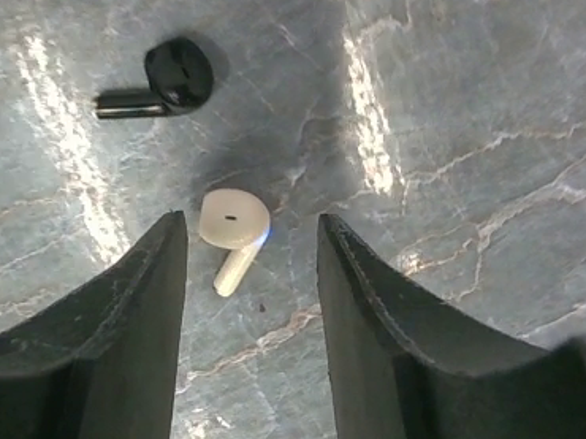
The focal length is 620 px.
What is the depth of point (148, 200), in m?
0.16
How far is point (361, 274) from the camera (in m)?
0.10
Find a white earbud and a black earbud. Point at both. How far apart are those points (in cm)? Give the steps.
White earbud: pixel (236, 219), depth ~ 15.7 cm
Black earbud: pixel (179, 73), depth ~ 14.3 cm
Difference across the image ~ 3.8 cm
Depth difference = 15.7 - 14.3 = 1.4 cm
Distance = sqrt(difference across the image**2 + depth difference**2) = sqrt(3.8**2 + 1.4**2) = 4.0 cm
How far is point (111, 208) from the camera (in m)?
0.17
